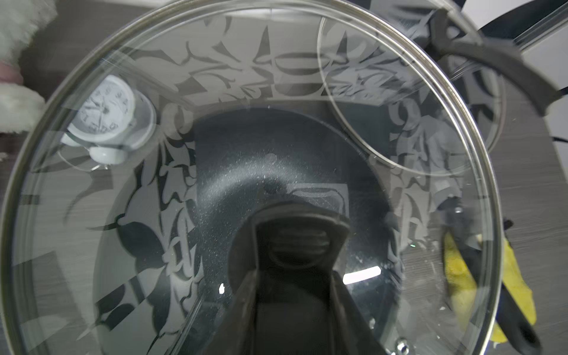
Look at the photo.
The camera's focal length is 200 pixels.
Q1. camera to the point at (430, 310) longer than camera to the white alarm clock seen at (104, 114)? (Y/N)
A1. N

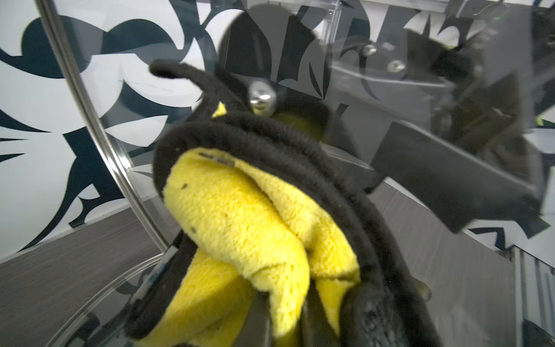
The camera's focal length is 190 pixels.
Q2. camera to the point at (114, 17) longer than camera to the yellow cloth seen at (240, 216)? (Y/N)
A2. Y

